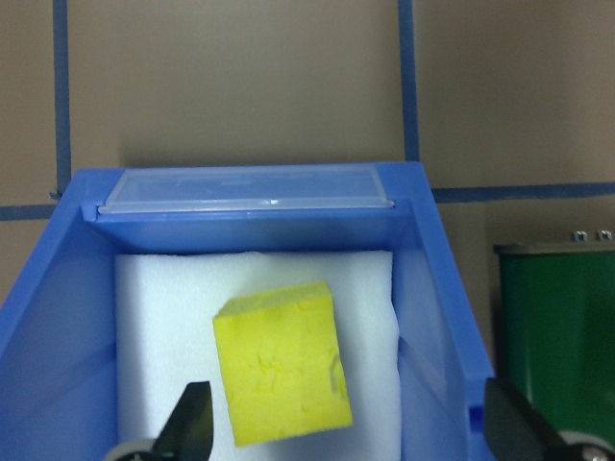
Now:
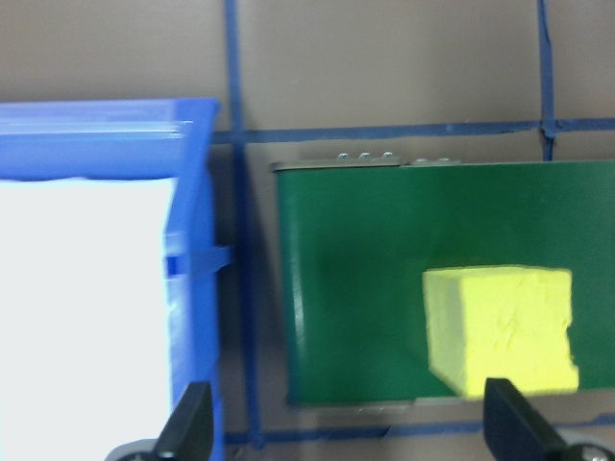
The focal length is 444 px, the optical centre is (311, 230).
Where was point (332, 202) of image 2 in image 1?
[577, 289]
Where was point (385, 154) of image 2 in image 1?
[582, 215]
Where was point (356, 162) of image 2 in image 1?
[603, 246]
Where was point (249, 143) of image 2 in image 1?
hidden
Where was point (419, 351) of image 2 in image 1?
out of view
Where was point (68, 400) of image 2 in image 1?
out of view
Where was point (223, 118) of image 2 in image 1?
hidden
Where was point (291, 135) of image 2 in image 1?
[476, 195]
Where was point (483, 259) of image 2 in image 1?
out of view
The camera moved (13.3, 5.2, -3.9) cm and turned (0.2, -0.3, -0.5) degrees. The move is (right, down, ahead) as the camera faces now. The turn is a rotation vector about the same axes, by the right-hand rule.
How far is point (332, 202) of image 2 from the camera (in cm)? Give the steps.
In image 1: (577, 289)
Lens distortion: small
Corrected for the turn = (577, 289) rotated by (-0.2, 0.3, 0.5) degrees = (580, 293)
Parallax in x = 580 - 332 = 248 px
Pixels from centre = 580 - 311 = 269 px
Depth = (focal length * move right - pixels from centre * move ahead) / parallax = (444 * 13.3 - 269 * (-3.9)) / 248 = (5905.2 - (-1049.1)) / 248 = 6954.3 / 248 = 28.0 cm
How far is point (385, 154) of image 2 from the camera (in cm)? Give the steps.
In image 1: (582, 215)
Lens distortion: small
Corrected for the turn = (582, 215) rotated by (-0.2, 0.3, 0.5) degrees = (585, 219)
Parallax in x = 585 - 385 = 200 px
Pixels from centre = 585 - 311 = 274 px
Depth = (focal length * move right - pixels from centre * move ahead) / parallax = (444 * 13.3 - 274 * (-3.9)) / 200 = (5905.2 - (-1068.6)) / 200 = 6973.8 / 200 = 34.9 cm
